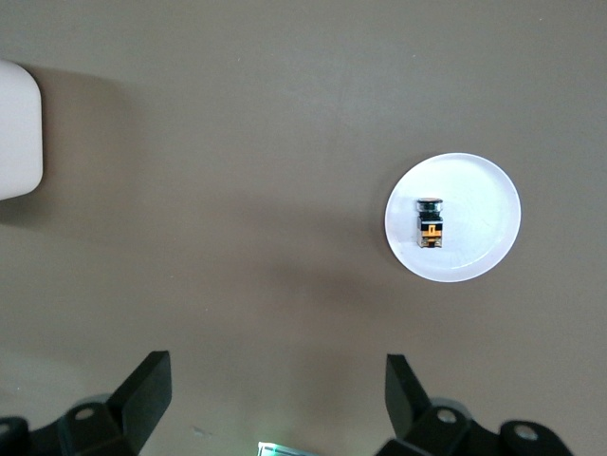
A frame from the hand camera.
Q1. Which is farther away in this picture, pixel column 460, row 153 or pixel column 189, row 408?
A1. Pixel column 189, row 408 is further.

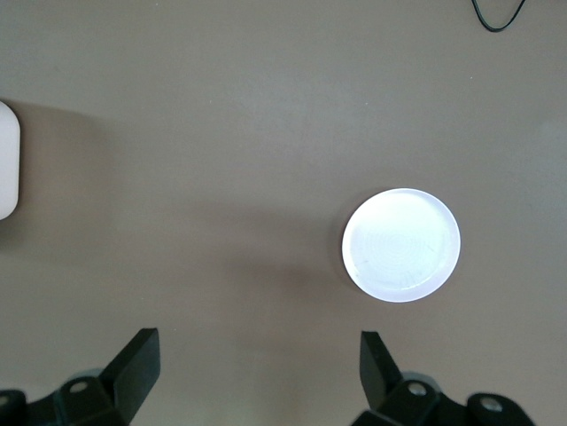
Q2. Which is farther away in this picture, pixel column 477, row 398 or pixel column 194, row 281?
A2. Pixel column 194, row 281 is further.

